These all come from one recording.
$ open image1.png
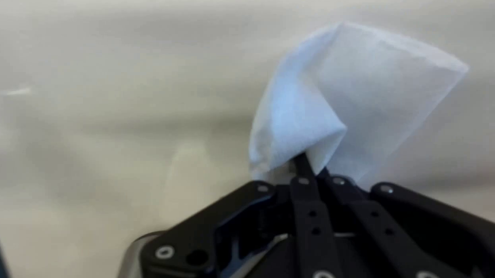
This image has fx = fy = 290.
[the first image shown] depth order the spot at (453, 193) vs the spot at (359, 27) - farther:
the spot at (453, 193)
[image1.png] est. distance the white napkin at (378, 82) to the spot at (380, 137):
3.5 centimetres
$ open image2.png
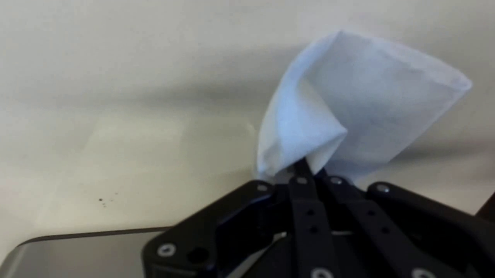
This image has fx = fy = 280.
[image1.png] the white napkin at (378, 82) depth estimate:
16.0 centimetres
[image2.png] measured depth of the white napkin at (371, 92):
16.3 centimetres
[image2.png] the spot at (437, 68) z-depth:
15.1 centimetres
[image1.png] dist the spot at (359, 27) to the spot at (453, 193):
14.6 centimetres
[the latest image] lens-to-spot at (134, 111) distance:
14.3 centimetres
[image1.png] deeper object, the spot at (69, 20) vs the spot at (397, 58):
the spot at (397, 58)
